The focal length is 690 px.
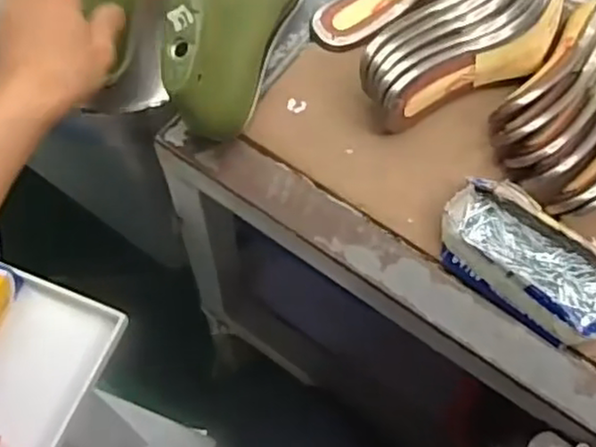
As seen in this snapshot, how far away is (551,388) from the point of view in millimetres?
454

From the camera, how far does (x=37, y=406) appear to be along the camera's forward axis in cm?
53.0

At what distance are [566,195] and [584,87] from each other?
9.1 cm

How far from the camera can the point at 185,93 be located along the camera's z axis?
466 mm

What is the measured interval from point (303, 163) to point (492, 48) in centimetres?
16.6

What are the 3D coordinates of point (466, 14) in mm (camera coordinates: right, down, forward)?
(128, -159, 522)

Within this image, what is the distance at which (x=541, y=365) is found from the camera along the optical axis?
460 millimetres

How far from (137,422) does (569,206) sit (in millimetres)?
744

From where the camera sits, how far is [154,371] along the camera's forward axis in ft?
3.695

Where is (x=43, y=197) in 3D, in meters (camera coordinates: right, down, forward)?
(-0.366, -0.038, 0.988)

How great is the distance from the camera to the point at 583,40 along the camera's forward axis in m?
0.531

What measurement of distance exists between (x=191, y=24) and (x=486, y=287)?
272 millimetres

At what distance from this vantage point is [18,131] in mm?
390

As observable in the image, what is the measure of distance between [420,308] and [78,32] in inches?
11.48

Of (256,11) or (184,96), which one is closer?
(184,96)

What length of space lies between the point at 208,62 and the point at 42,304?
0.822ft

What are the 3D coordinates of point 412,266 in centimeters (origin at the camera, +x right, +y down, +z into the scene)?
(8.1, 3.1, 49.0)

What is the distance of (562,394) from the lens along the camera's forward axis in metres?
0.453

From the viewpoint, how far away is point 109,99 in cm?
54.8
